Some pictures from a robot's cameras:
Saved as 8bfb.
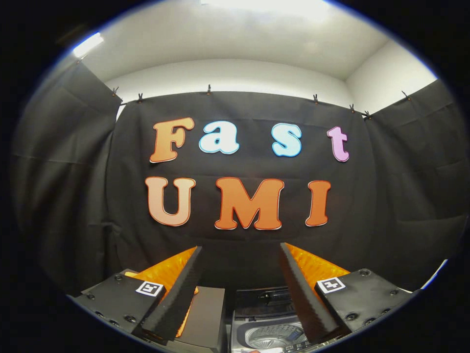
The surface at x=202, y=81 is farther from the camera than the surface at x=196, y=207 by 18.0 inches.
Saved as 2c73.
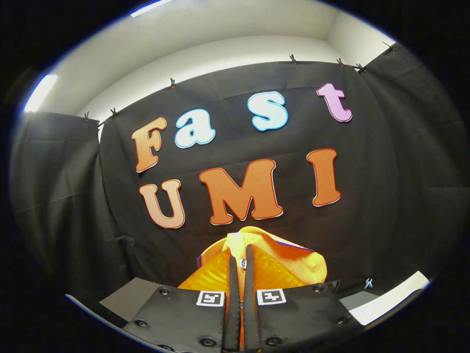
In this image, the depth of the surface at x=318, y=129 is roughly 28.1 inches.
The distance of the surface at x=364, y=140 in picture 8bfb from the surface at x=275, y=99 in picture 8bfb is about 34.3 inches.
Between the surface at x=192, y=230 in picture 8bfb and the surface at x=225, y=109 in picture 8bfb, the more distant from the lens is the surface at x=225, y=109 in picture 8bfb.
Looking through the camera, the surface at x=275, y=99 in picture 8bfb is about 40.0 inches away.
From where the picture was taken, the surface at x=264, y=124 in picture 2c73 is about 29.7 inches away.
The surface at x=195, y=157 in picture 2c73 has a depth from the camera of 31.9 inches.
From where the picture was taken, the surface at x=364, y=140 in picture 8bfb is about 38.6 inches away.
